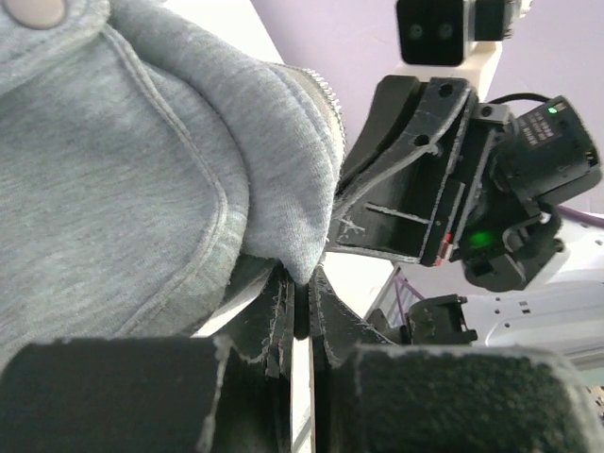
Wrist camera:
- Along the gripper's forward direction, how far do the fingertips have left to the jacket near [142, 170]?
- 23 millimetres along the approach axis.
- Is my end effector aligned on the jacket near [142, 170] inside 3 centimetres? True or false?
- false
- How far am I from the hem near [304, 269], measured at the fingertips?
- Distance is 23 millimetres.
